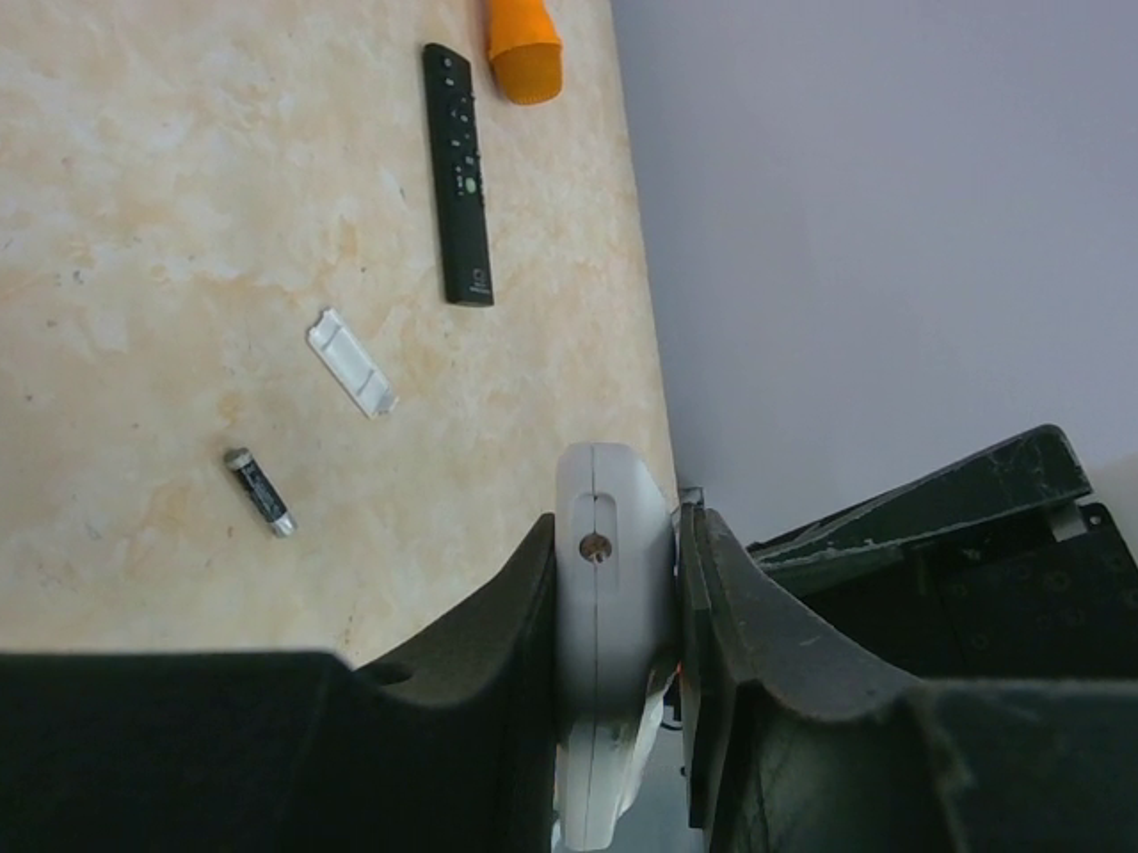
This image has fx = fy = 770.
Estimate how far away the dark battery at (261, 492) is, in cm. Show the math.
True span ≈ 4.4 cm
Opposite edges: (232, 450), (291, 534)
Span in pixels = √((291 - 232)² + (534 - 450)²) = 103 px
Depth = focal length · true span / span in pixels = 770 · 4.4 / 103 = 32.9 cm
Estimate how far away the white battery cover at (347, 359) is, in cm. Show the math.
True span ≈ 5.9 cm
Opposite edges: (317, 320), (387, 411)
Span in pixels = √((387 - 317)² + (411 - 320)²) = 115 px
Depth = focal length · true span / span in pixels = 770 · 5.9 / 115 = 39.5 cm
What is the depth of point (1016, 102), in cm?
67.6
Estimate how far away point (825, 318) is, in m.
0.773
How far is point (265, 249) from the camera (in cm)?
33.6
